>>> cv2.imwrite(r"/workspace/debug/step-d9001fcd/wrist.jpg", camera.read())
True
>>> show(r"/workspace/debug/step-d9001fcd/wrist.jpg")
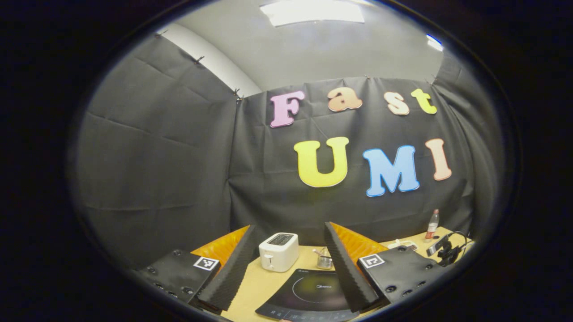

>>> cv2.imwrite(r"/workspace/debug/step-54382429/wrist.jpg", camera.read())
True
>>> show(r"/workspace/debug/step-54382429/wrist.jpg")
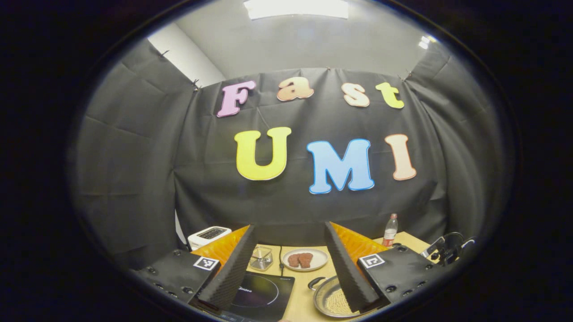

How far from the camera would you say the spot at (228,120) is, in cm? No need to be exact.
90 cm
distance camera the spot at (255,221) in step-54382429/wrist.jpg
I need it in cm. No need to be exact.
75 cm
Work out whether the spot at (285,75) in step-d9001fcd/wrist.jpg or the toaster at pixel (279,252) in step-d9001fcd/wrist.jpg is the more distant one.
the spot at (285,75) in step-d9001fcd/wrist.jpg
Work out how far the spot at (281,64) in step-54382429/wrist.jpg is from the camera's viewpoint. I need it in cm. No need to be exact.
180 cm
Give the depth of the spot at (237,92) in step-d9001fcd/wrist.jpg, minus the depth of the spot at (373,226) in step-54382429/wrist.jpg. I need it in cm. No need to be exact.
60 cm
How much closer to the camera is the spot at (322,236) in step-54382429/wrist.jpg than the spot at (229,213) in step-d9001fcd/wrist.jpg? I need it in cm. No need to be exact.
20 cm
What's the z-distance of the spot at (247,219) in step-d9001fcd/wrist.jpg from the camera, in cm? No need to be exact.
93 cm
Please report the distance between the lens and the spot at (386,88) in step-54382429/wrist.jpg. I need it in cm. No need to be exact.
79 cm
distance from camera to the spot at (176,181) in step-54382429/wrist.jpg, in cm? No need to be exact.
80 cm
